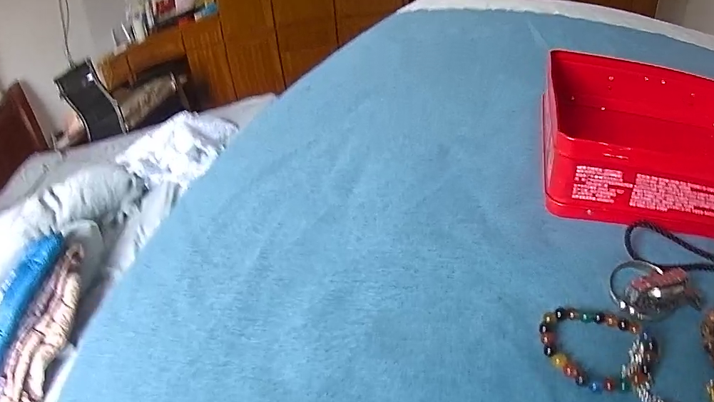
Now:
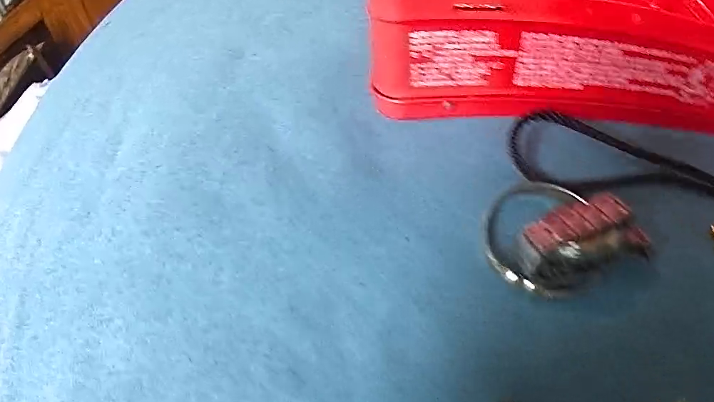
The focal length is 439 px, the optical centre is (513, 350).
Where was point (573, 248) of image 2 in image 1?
[657, 291]
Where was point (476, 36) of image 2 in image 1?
[611, 172]
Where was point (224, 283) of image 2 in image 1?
[456, 278]
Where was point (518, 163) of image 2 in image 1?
[629, 249]
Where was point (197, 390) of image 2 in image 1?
[434, 327]
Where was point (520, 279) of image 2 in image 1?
[626, 306]
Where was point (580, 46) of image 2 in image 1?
[667, 184]
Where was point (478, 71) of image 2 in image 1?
[610, 194]
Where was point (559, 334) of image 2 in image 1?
[646, 335]
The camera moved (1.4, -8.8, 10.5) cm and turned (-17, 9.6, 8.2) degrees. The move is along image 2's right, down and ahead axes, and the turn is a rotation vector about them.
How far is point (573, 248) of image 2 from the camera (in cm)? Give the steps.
Same point in image 1: (657, 291)
Lens distortion: small
With the camera's turn undone = (657, 291) rotated by (17, -9.6, -8.2) degrees = (568, 138)
Shift in y = 138 - 248 = -110 px
Pixels from centre = 138 - 350 = -212 px
Depth = (focal length * move down - pixels from centre * move ahead) / shift = (439 * (-8.8) - (-212) * 10.5) / (-110) = (-3863.2 - (-2226)) / (-110) = -1637.2 / (-110) = 14.9 cm
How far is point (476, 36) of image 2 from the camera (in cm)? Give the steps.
Same point in image 1: (611, 172)
Lens distortion: too large to triangulate
Estimated depth ~ 13.5 cm
